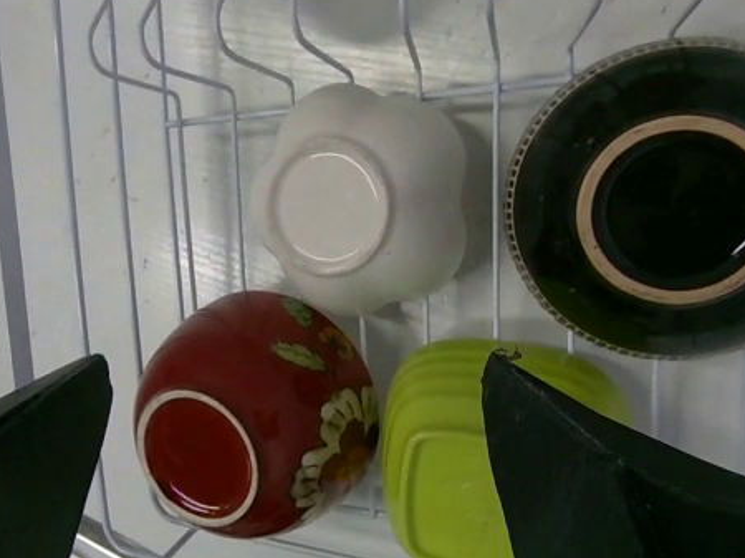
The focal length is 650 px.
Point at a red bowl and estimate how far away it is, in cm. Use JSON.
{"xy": [257, 428], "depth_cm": 25.4}
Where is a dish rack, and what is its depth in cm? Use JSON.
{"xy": [447, 20], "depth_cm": 28.1}
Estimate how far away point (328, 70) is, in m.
0.31
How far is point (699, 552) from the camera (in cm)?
6.4
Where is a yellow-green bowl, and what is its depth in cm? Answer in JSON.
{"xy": [441, 494], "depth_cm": 24.6}
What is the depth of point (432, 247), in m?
0.26
